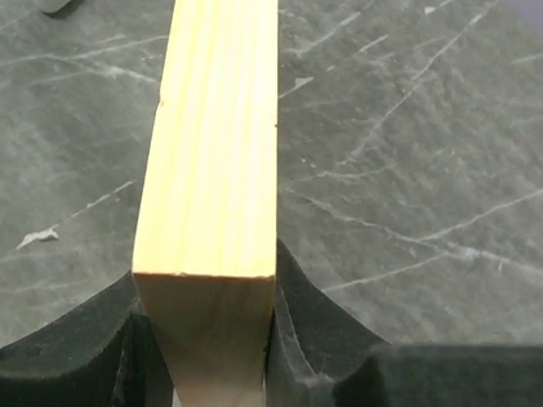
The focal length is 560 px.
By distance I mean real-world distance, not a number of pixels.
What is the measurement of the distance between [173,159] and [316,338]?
0.126 ft

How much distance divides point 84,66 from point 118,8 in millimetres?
81

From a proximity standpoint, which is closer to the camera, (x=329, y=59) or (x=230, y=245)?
(x=230, y=245)

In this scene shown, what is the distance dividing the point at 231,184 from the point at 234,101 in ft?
0.061

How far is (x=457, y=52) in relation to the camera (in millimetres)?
629

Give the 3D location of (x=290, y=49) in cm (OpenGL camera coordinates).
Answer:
(2.0, 16.4, -59.0)

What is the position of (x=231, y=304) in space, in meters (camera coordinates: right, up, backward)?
(-0.007, -0.017, -0.093)

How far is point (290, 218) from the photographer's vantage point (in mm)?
514

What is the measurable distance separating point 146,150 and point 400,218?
0.246 m

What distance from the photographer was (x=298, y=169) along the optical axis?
0.536 meters

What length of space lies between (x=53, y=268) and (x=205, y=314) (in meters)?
0.402

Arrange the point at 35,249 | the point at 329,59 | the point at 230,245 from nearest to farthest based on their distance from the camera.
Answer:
the point at 230,245 < the point at 35,249 < the point at 329,59

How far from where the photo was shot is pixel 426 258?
52.2cm

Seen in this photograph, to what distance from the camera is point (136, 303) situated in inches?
3.80

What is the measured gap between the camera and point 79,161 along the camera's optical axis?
49.9cm

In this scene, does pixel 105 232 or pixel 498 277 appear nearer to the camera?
pixel 105 232

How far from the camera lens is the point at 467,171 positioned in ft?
1.863

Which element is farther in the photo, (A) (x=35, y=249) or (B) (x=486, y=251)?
(B) (x=486, y=251)

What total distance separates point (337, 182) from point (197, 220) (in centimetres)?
45.3

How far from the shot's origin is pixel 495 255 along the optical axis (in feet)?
1.760

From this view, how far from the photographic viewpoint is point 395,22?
63.1cm

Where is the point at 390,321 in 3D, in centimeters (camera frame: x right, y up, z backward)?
(10.1, -10.1, -49.4)

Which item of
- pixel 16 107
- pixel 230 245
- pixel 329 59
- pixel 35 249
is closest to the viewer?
pixel 230 245
